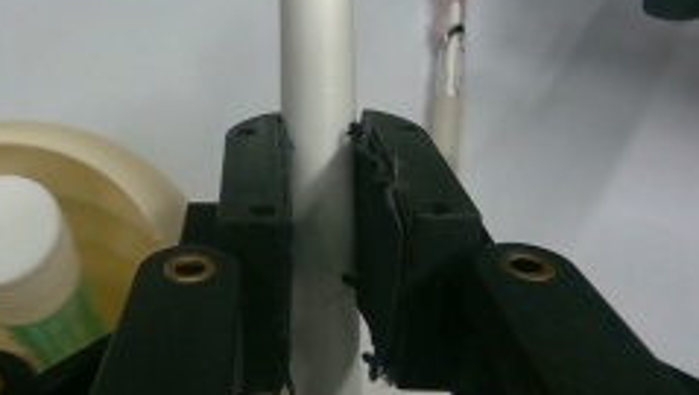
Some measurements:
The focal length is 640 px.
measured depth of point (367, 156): 9 cm
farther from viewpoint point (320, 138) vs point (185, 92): Point (185, 92)
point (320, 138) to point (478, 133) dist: 20 cm
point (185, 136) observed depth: 25 cm
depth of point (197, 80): 27 cm
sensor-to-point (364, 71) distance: 29 cm
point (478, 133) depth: 28 cm
